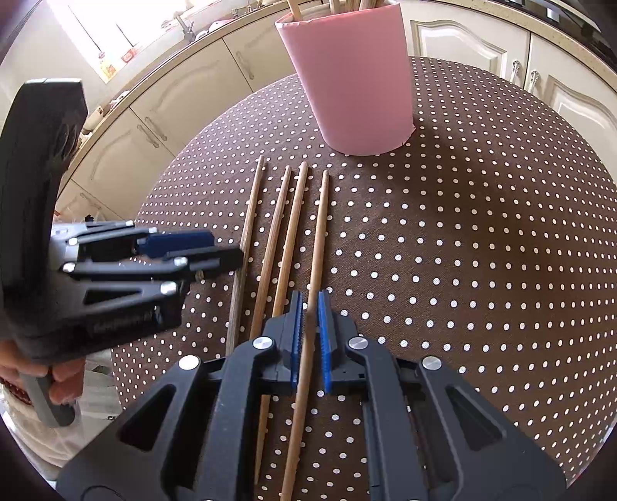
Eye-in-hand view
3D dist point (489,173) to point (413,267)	92 mm
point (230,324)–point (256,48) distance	934 mm
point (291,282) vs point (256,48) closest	point (291,282)
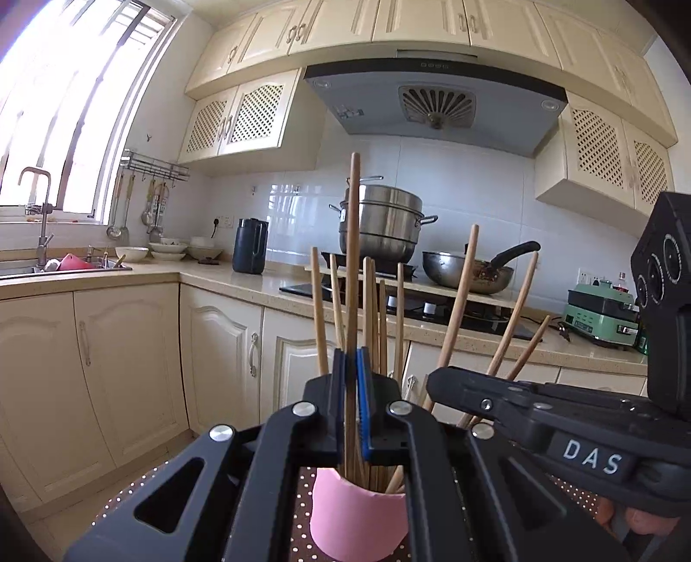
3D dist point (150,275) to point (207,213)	910 mm
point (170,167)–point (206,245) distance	506 mm
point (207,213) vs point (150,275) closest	point (150,275)
